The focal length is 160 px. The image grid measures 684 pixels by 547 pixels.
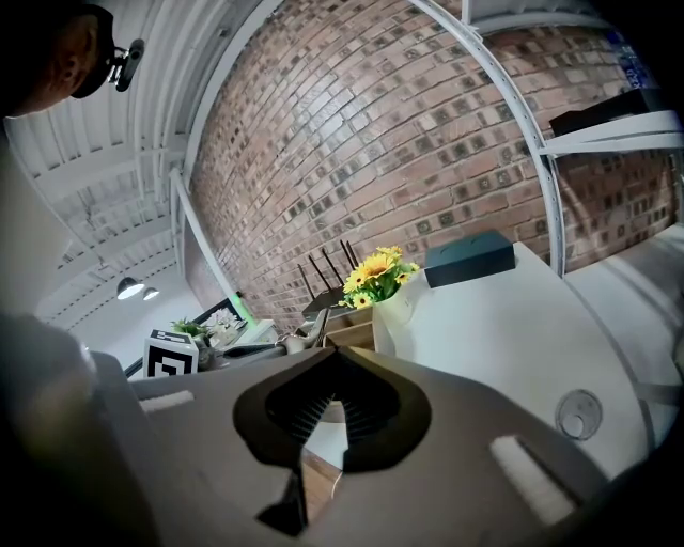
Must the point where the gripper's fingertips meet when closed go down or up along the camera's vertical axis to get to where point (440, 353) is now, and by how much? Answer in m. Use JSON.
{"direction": "down", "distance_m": 0.093}

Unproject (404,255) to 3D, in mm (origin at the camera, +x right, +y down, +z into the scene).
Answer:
(235, -52, 579)

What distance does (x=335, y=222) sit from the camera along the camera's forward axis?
0.665 m

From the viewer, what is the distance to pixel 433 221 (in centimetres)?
47.7

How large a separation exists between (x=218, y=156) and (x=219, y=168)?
0.280 ft

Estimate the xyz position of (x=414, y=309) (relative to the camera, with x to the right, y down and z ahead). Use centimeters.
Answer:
(18.6, 10.1, 38.8)

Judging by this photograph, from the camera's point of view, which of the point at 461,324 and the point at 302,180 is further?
the point at 302,180

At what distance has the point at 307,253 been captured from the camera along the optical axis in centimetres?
82.6

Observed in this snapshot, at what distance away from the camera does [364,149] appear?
47.4 centimetres

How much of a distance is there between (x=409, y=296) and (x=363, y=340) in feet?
0.819

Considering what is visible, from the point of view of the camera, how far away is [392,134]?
41.0cm

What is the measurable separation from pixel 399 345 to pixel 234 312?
66.72 inches

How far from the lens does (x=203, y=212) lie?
129.0 cm

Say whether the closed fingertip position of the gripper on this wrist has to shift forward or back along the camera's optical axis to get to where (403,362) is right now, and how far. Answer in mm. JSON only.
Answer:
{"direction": "back", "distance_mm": 25}

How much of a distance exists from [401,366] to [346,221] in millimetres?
610

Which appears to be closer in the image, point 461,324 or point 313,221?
point 461,324

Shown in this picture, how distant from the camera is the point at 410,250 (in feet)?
1.829

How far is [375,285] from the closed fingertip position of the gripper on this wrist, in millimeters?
272

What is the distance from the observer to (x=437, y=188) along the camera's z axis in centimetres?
42.6

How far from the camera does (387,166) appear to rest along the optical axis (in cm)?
46.8

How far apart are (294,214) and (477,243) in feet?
2.432

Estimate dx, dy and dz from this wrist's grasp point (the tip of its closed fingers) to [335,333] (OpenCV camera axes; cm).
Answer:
(-0.4, 6.0, 16.7)

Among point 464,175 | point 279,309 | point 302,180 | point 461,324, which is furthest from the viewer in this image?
point 279,309

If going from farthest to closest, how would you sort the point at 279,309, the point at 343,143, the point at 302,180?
1. the point at 279,309
2. the point at 302,180
3. the point at 343,143

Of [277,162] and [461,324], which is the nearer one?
[461,324]

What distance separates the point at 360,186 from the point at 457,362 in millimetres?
574

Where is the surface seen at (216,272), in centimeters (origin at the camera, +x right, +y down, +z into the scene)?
(-115.1, 3.0, 128.2)
